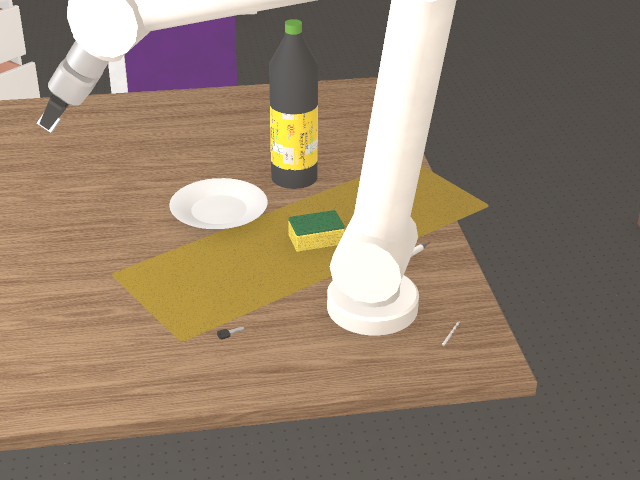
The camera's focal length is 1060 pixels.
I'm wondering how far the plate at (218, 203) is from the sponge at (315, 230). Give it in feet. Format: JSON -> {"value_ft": 0.8}
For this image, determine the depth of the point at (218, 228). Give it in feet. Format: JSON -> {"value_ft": 6.1}
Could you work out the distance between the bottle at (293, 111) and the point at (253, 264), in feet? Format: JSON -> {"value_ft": 1.0}
